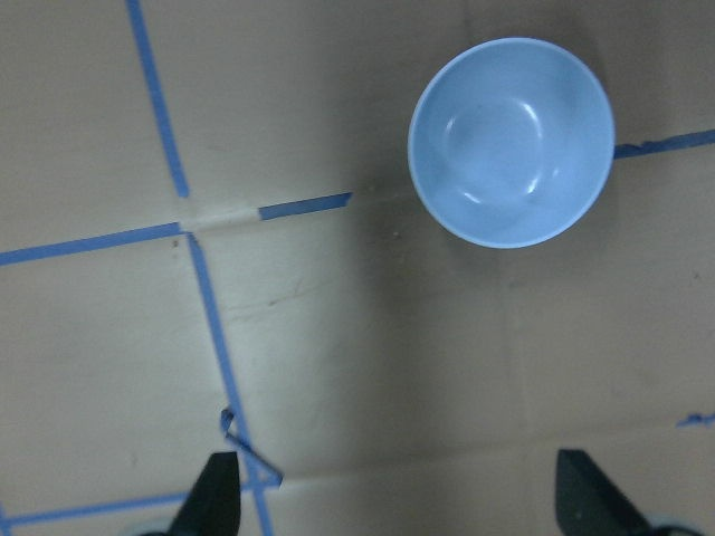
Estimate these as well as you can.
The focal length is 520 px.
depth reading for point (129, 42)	0.38m
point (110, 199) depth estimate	0.41m
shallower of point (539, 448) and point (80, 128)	Point (80, 128)
